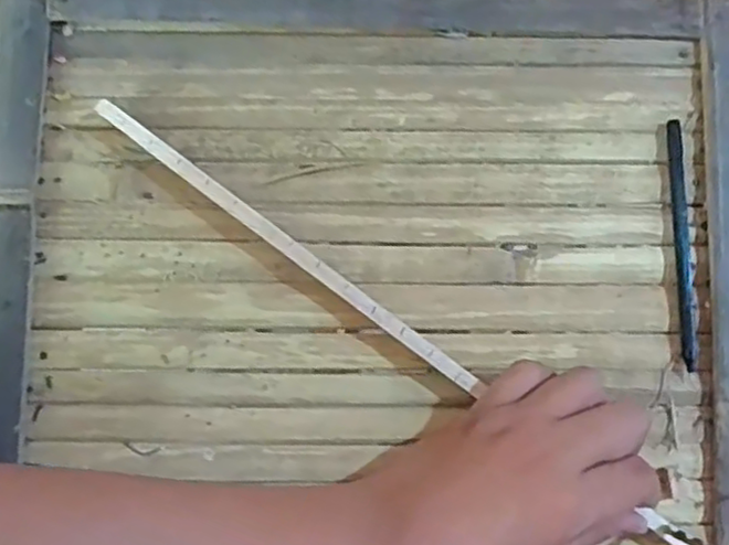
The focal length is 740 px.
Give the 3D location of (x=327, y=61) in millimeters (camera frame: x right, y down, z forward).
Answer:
(-21, -118, 420)

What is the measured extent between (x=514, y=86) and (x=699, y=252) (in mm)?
136

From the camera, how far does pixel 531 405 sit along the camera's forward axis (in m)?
0.339

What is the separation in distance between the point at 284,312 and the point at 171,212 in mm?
79

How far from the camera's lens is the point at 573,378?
0.343m

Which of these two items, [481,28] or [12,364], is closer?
[12,364]

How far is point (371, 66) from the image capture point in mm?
413

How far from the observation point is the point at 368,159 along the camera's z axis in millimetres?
403

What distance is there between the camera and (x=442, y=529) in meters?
0.307

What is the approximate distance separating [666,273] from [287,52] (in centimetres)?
24.1

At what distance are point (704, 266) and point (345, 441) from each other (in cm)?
21.4

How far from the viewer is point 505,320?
38.8 centimetres

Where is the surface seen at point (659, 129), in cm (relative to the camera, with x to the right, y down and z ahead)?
(16.4, -7.9, 40.8)

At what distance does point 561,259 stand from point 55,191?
10.67 inches

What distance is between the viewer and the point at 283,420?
1.228ft

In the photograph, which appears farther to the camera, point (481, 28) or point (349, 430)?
point (481, 28)

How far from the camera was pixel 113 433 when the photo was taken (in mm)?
371

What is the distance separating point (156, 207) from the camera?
39.2 centimetres

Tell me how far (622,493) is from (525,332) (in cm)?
10.1

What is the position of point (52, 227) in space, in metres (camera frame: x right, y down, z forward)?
(-0.162, -0.023, 0.388)
